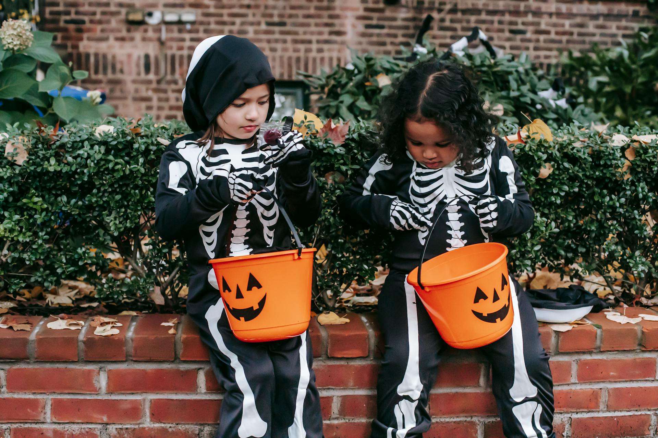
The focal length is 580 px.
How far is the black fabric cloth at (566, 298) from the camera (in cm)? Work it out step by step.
Endpoints: (527, 295), (605, 301)
True span ≈ 34.1 cm
Span in pixels = √((605 - 527)² + (301 - 295)²) = 78 px
Depth = focal length · true span / span in pixels = 580 · 34.1 / 78 = 253.6 cm
